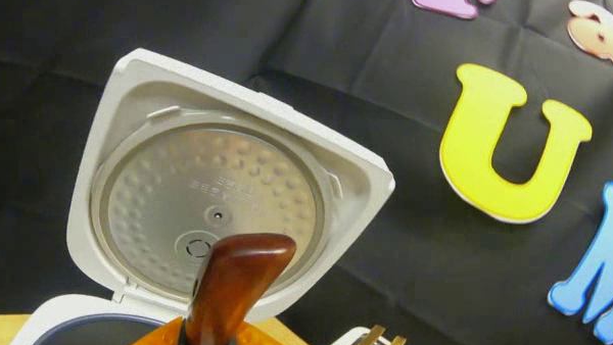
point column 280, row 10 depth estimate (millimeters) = 1064
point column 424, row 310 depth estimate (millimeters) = 604
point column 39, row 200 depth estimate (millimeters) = 695
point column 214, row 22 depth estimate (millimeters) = 891
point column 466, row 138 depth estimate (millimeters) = 648
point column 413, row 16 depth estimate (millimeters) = 792
